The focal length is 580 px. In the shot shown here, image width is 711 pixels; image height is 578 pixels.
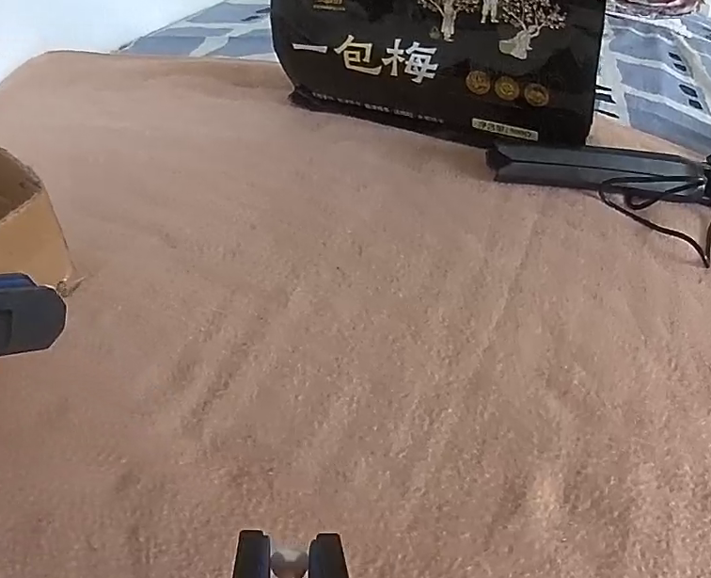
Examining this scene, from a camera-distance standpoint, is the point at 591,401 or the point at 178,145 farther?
the point at 178,145

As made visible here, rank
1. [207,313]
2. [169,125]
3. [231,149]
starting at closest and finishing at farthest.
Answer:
[207,313] < [231,149] < [169,125]

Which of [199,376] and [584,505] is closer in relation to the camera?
[584,505]

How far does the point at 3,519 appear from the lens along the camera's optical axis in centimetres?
18.0

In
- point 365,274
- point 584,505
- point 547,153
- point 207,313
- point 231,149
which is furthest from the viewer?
point 231,149

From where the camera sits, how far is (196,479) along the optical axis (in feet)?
0.654

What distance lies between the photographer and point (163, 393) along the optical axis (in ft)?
0.753

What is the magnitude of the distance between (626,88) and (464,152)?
32.0 cm

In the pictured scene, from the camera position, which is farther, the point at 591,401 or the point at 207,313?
the point at 207,313

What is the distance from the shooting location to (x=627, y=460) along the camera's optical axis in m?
0.208

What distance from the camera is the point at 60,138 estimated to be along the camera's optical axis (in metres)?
0.421

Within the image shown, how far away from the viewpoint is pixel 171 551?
17.7 centimetres

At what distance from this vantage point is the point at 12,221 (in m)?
0.231

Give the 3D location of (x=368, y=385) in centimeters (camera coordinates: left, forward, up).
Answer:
(-0.5, 23.5, -3.9)

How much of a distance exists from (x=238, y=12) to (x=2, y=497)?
758 millimetres

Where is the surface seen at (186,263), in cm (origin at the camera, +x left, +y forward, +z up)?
(8.8, 29.5, 1.5)

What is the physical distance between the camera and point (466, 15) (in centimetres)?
34.8

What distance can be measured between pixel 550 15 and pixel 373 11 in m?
0.120

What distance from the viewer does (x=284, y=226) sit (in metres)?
0.319

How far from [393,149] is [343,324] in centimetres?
17.5

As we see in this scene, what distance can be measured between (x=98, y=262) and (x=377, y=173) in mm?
177

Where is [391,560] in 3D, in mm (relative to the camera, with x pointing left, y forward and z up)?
(-14, 178, -90)
